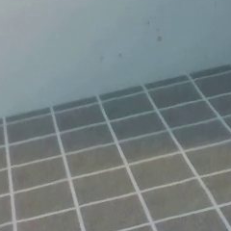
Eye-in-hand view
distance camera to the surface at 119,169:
0.492 m
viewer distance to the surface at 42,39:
0.572 m
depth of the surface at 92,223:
0.435 m
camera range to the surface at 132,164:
0.495 m
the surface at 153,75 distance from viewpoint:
0.621 m
